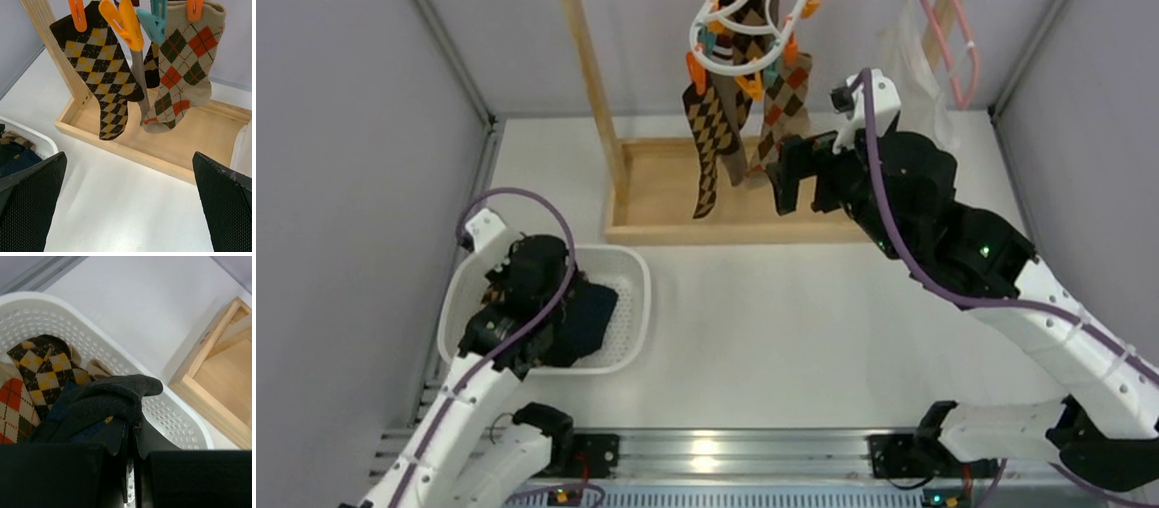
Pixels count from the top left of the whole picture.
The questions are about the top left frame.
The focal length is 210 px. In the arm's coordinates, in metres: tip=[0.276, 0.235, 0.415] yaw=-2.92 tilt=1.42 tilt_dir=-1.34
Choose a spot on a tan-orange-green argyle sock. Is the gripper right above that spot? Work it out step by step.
Tan-orange-green argyle sock: pixel (184, 63)
Where the gripper would land: (145, 223)
Offset right in the image ≈ 0.069 m
Offset up in the image ≈ 0.159 m
Image right, in the arm's axes = (cos(yaw), sin(yaw)) = (cos(-2.92), sin(-2.92)) = (-0.976, -0.220)
Image up, in the arm's axes = (-sin(yaw), cos(yaw)) = (0.220, -0.976)
Move = offset right · image right + offset up · image up = 0.069 · (-0.976, -0.220) + 0.159 · (0.220, -0.976) = (-0.032, -0.170) m
New position = tip + move = (0.276, 0.235) + (-0.032, -0.170) = (0.244, 0.065) m
Distance to move = √((-0.032)² + (-0.170)²) = 0.173 m
Lined up (within 0.02 m)? 0.173 ≥ 0.02, so no
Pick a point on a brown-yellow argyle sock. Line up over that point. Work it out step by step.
Brown-yellow argyle sock: pixel (102, 68)
Where the gripper would land: (145, 223)
Offset right in the image ≈ -0.048 m
Offset up in the image ≈ 0.176 m
Image right, in the arm's axes = (cos(yaw), sin(yaw)) = (cos(-2.92), sin(-2.92)) = (-0.976, -0.220)
Image up, in the arm's axes = (-sin(yaw), cos(yaw)) = (0.220, -0.976)
Move = offset right · image right + offset up · image up = -0.048 · (-0.976, -0.220) + 0.176 · (0.220, -0.976) = (0.086, -0.161) m
New position = tip + move = (0.276, 0.235) + (0.086, -0.161) = (0.362, 0.074) m
Distance to move = √(0.086² + (-0.161)²) = 0.183 m
Lined up to begin with (within 0.02 m)? 0.183 ≥ 0.02, so no
